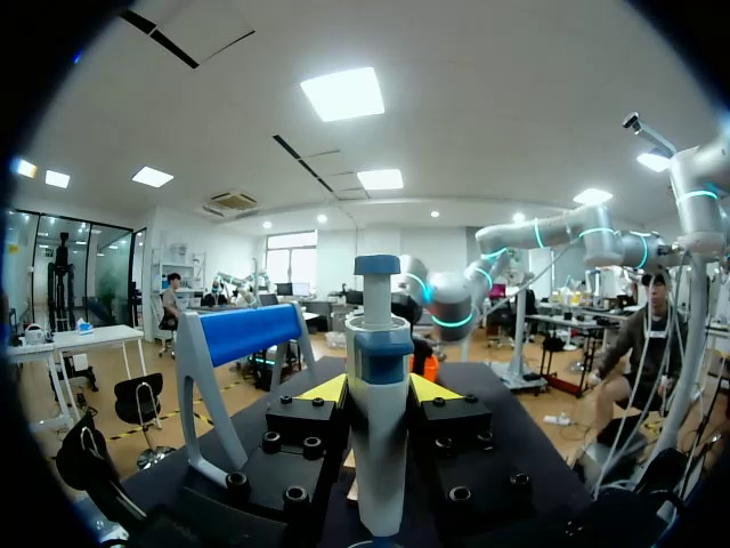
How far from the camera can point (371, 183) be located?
336.5cm

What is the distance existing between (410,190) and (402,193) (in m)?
0.19

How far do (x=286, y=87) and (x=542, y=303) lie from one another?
19.184ft

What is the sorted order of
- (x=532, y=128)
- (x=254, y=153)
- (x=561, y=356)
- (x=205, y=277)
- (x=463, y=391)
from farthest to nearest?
(x=205, y=277)
(x=561, y=356)
(x=254, y=153)
(x=532, y=128)
(x=463, y=391)

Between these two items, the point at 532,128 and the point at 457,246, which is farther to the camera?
the point at 457,246

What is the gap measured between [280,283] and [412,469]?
6.04 metres

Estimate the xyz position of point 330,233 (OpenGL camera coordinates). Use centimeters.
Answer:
(-113.2, 127.6, -573.0)

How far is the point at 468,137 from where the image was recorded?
2.14 m

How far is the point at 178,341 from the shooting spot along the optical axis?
0.704 feet

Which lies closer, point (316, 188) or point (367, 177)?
point (367, 177)

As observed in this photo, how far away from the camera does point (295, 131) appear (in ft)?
6.68

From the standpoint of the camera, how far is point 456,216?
15.567 feet

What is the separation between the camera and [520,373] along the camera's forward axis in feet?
7.29

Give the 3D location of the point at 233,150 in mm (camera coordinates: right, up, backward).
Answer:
(-1667, 1579, -2124)

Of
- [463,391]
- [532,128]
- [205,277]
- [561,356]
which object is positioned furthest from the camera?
[205,277]

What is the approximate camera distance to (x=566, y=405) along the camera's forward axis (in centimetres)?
150.2

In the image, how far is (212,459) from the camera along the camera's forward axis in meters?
0.27

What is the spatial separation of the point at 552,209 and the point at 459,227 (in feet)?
7.71

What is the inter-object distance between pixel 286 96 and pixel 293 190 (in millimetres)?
2222

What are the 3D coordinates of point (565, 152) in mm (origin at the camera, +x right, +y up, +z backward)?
(2258, 1603, -1905)

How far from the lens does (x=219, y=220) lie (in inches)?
175.33

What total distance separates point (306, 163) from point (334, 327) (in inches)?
110.98

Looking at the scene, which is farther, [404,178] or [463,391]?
[404,178]
